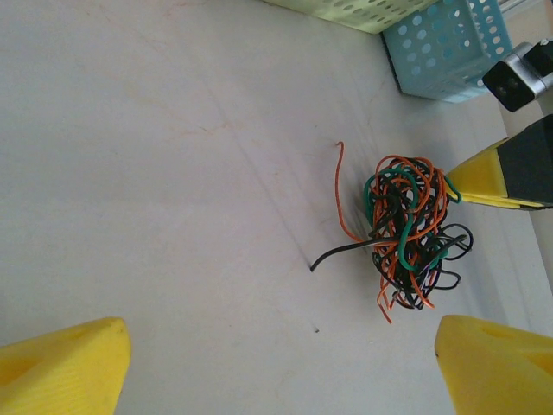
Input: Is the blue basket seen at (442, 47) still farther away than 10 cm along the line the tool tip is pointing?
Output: yes
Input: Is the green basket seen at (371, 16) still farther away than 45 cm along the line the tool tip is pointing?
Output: no
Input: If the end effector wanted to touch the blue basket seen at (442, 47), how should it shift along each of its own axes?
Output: right by 15.4 cm, up by 7.0 cm, forward by 28.7 cm
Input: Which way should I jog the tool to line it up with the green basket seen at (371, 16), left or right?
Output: right
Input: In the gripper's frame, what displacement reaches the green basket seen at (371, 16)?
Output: right by 8.2 cm, up by 9.5 cm, forward by 28.0 cm
